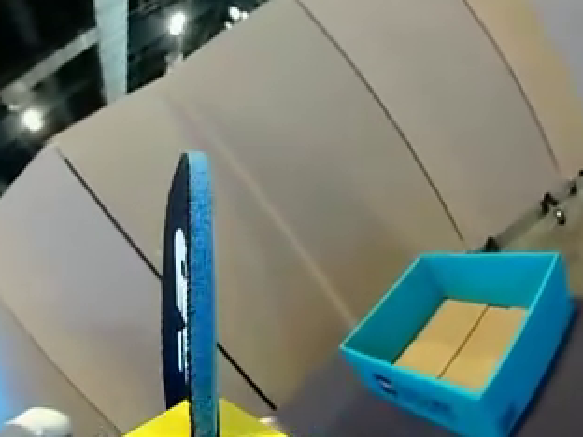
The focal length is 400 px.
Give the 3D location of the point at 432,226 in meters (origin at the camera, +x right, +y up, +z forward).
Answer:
(0.798, -0.033, 2.121)

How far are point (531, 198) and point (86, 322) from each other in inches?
99.85

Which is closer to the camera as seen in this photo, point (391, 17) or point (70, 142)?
point (70, 142)

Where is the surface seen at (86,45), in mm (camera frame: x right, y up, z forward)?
(-2790, 2600, 4745)

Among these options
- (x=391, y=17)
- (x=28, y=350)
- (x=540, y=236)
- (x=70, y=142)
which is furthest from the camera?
(x=540, y=236)

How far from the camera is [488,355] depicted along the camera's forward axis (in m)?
0.66

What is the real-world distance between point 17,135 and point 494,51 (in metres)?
6.00

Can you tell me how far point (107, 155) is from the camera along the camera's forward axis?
155.1cm

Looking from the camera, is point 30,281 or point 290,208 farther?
point 290,208

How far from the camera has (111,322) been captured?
1597mm

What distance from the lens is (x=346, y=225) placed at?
2025 millimetres

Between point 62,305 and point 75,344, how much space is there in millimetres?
216

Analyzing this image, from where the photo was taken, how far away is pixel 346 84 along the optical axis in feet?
6.35

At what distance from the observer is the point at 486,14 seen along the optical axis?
5.897ft

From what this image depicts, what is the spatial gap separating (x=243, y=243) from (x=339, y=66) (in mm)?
1026

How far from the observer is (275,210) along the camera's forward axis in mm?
1952

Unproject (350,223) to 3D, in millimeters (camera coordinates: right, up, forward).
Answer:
(306, -21, 2028)

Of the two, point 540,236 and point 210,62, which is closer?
point 210,62

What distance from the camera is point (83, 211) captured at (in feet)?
4.88

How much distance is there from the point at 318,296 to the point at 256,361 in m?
0.48

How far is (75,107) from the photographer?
5.21 meters

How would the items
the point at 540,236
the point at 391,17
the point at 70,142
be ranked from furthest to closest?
the point at 540,236, the point at 391,17, the point at 70,142

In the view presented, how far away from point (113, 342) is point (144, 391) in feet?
0.99
